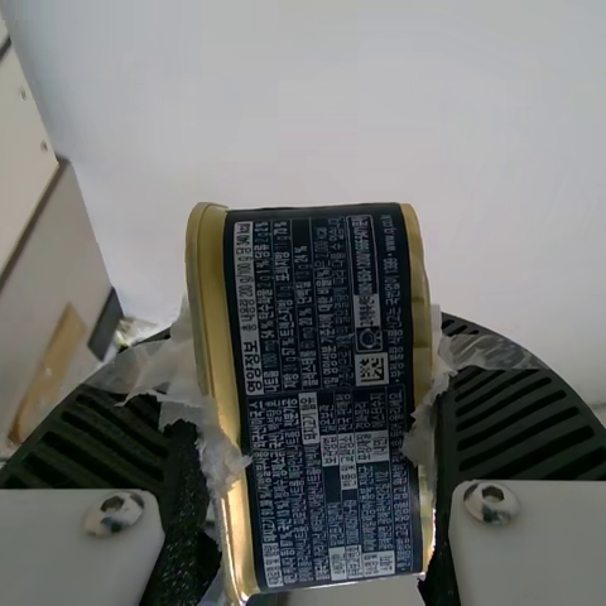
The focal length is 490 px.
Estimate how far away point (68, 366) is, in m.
1.415
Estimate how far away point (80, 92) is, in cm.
74.8
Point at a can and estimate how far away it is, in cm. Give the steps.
Location: (309, 297)
Opposite edges: (216, 403), (429, 377)
Span in the image = √((429 - 216)² + (403 - 377)²) = 215 px
True span ≈ 4.3 cm
Distance = focal length · true span / span in the image = 490 · 4.3 / 215 = 9.8 cm
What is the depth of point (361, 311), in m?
0.099
